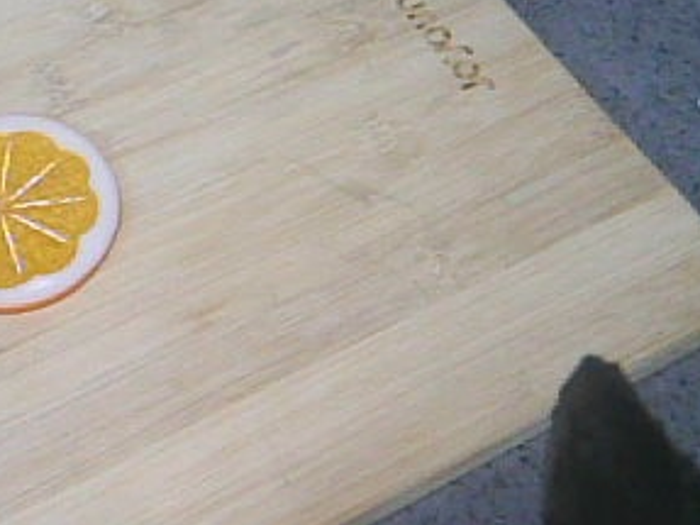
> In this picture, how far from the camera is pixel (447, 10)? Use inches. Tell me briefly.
Looking through the camera, pixel (447, 10) is about 14.0 inches away.
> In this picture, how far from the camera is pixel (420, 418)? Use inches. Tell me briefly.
Looking through the camera, pixel (420, 418) is about 11.3 inches away.
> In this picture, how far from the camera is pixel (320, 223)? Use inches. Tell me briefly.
Looking through the camera, pixel (320, 223) is about 12.3 inches away.
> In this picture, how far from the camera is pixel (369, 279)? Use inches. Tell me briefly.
Looking through the camera, pixel (369, 279) is about 12.0 inches away.
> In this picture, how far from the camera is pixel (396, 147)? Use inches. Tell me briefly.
Looking through the camera, pixel (396, 147) is about 12.9 inches away.
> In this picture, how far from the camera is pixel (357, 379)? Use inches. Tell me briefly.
Looking through the camera, pixel (357, 379) is about 11.4 inches away.
